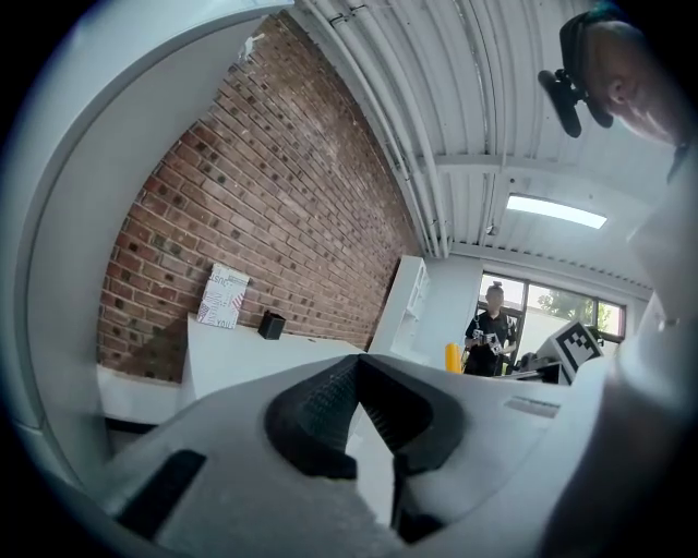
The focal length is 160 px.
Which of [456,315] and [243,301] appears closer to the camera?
[243,301]

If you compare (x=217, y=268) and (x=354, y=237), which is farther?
(x=354, y=237)

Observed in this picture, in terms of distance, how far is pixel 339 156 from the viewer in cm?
103.8

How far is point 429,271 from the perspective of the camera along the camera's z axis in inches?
124.43

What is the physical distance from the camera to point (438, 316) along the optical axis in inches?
109.76

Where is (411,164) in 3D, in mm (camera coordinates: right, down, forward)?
(556, -1142, 1418)

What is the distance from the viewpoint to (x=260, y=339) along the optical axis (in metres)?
0.711

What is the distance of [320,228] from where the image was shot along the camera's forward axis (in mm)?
1058

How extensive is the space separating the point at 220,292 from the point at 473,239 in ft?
11.761

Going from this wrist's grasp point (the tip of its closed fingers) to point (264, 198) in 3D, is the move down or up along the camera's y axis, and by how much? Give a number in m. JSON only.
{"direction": "up", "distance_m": 0.455}

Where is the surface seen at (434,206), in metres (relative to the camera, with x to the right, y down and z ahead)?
(1.095, -0.997, 2.079)

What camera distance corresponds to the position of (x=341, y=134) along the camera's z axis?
99.6cm

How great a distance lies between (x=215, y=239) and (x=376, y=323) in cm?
187.4

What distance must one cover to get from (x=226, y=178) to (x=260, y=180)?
0.547ft

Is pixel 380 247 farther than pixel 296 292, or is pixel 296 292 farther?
pixel 380 247

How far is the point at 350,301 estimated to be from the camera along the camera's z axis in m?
1.511

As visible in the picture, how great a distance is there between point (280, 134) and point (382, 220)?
1212mm

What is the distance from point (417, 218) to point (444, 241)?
0.629 metres

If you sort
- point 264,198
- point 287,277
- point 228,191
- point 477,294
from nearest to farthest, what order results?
point 228,191 → point 264,198 → point 287,277 → point 477,294

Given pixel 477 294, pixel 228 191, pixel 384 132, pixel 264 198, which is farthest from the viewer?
pixel 477 294

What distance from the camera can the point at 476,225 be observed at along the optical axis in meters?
2.335

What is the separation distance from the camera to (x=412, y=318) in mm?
2399

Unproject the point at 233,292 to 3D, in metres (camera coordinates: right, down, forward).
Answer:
(-0.558, 0.069, 0.652)

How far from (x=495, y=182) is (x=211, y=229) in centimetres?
264.7

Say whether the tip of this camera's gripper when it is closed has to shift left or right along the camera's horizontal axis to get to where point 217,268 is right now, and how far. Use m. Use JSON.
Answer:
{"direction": "left", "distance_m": 0.604}

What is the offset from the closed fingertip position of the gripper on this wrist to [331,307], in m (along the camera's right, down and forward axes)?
(-0.210, 0.191, 1.197)

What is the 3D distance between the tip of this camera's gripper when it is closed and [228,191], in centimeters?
87.2
